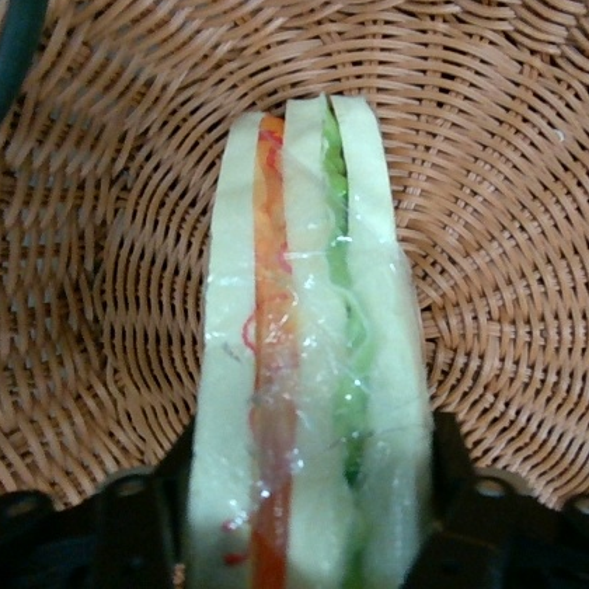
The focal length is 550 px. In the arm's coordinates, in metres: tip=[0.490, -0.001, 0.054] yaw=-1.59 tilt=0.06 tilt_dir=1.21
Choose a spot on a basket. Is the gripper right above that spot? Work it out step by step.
Basket: pixel (586, 84)
Where the gripper would land: (328, 433)
Gap right in the picture ~ 0.084 m
Gap up in the picture ~ 0.106 m
Picture right, in the arm's axes = (cos(yaw), sin(yaw)) = (cos(-1.59), sin(-1.59)) = (-0.019, -1.000)
Picture up, in the arm's axes = (-sin(yaw), cos(yaw)) = (1.000, -0.019)
Move = gap right * picture right + gap up * picture up = 0.084 * (-0.019, -1.000) + 0.106 * (1.000, -0.019) = (0.104, -0.086) m
Target = tip + move = (0.490, -0.001) + (0.104, -0.086) = (0.594, -0.087) m
Distance to move = sqrt(0.104**2 + (-0.086)**2) = 0.135 m
Lined up (within 0.02 m)? 0.135 >= 0.02, so no
